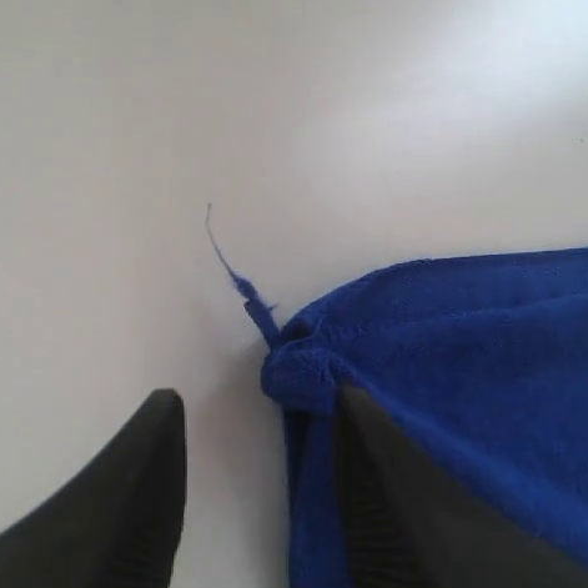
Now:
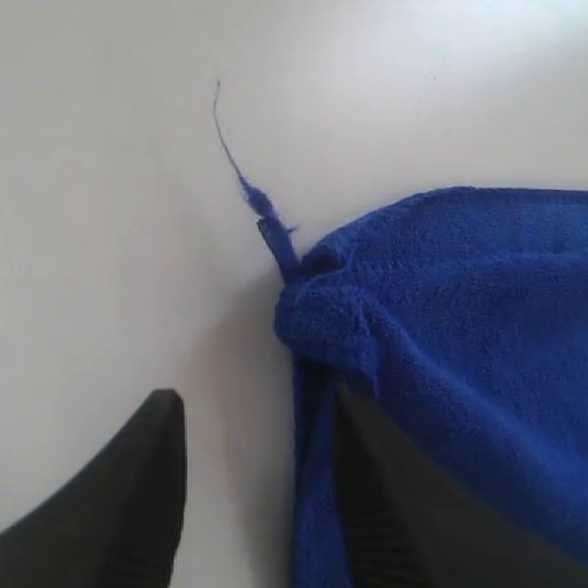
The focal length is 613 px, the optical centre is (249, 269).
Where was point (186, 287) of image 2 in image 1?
[188, 361]
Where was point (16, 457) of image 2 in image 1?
hidden
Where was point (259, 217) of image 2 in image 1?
[245, 300]
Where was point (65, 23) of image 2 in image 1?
[90, 170]
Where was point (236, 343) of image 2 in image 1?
[230, 403]
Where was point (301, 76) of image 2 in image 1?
[275, 187]
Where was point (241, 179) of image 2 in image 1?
[230, 272]
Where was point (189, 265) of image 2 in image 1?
[189, 343]
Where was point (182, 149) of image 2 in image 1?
[181, 253]
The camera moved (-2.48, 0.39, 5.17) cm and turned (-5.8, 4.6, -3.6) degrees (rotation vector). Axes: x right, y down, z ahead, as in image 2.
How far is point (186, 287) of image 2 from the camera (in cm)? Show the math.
In image 1: (188, 361)
Lens distortion: small
With the camera's turn undone = (188, 361) rotated by (5.8, -4.6, 3.6) degrees = (135, 293)
Disparity in x = 135 − 186 = -51 px
Pixels from centre = 135 − 249 = -114 px
Depth = (focal length × move right − pixels from centre × move ahead) ÷ disparity = (613 × (-2.48) − (-114) × 5.17) ÷ (-51) = (-1520.24 − (-589.38)) ÷ (-51) = -930.86 ÷ (-51) = 18.3 cm
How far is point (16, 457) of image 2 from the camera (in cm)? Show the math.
In image 1: hidden, so can't triangulate
Depth by eye ≈ 15.6 cm
